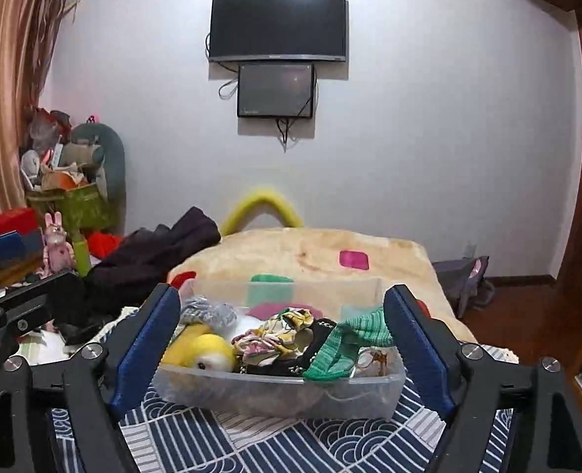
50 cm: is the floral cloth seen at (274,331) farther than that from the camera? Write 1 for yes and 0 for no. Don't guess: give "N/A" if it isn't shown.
0
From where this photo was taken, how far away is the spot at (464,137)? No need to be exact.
About 146 cm
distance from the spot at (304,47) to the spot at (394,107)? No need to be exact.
About 57 cm
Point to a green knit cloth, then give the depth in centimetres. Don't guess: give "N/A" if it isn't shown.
(351,341), 25 cm
